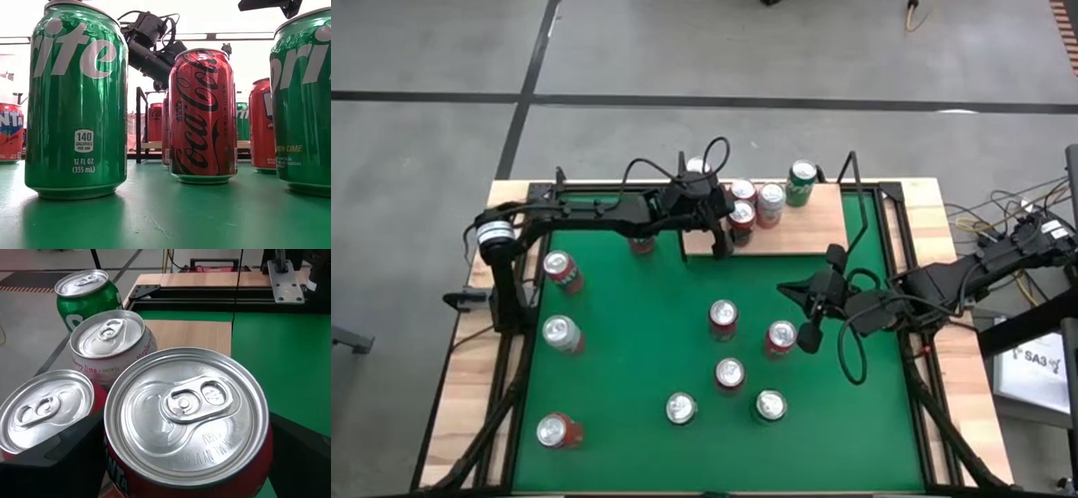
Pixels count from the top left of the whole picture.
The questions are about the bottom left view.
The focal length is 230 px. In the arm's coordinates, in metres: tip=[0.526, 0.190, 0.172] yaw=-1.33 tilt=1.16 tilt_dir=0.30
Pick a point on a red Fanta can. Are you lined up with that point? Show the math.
Red Fanta can: at (188, 416)
Where the gripper would land if lowered vertically: (183, 415)
Gap right in the picture ~ 0.003 m
Gap up in the picture ~ -0.024 m
Picture right, in the arm's axes = (cos(yaw), sin(yaw)) = (cos(-1.33), sin(-1.33)) = (0.238, -0.971)
Picture up, in the arm's axes = (-sin(yaw), cos(yaw)) = (0.971, 0.238)
Move = gap right * picture right + gap up * picture up = 0.003 * (0.238, -0.971) + (-0.024) * (0.971, 0.238) = (-0.023, -0.009) m
Goal = tip + move = (0.526, 0.190) + (-0.023, -0.009) = (0.503, 0.181) m
Distance to move = sqrt((-0.023)**2 + (-0.009)**2) = 0.025 m
Lined up (within 0.02 m)? 0.025 >= 0.02, so no
